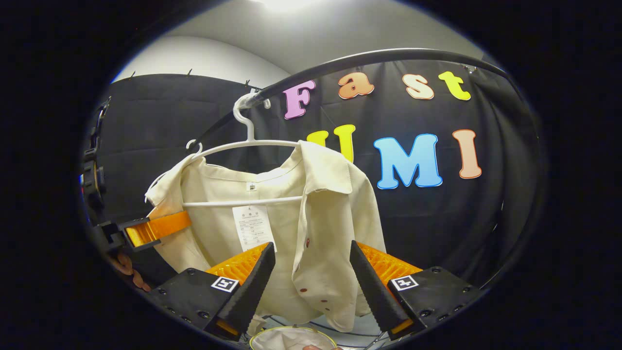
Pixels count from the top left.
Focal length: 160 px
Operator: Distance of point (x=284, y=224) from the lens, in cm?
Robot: 24.2 cm
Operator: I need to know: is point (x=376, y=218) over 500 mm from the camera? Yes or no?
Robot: no
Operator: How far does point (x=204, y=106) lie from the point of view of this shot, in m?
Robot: 0.900 m
